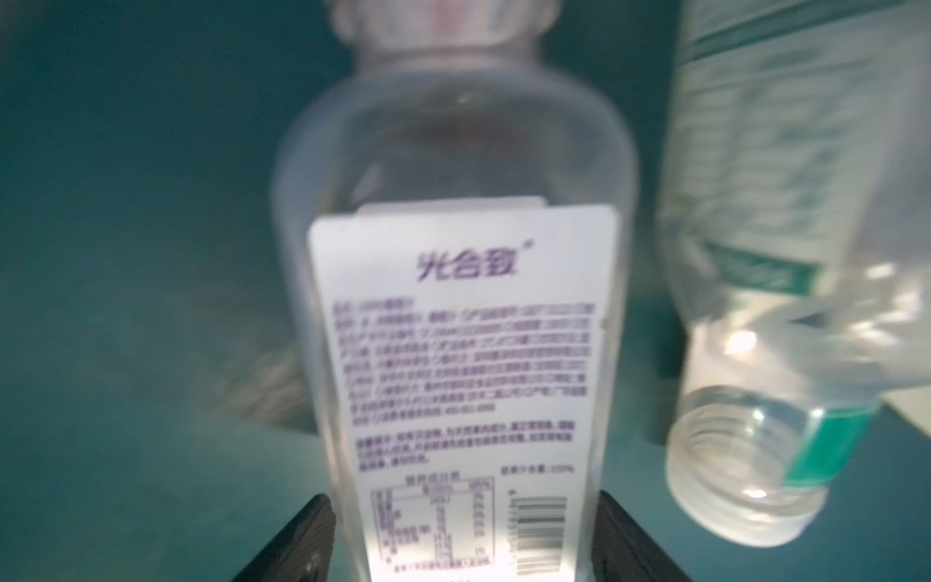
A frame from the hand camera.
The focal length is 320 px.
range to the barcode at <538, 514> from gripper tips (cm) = 3
